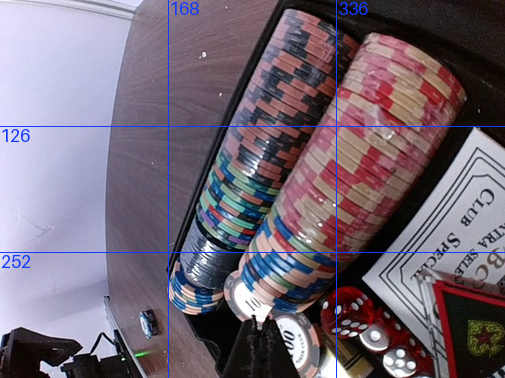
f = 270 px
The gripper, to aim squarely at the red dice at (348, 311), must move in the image up.
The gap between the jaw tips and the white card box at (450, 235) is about 74 mm.
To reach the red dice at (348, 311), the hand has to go right.
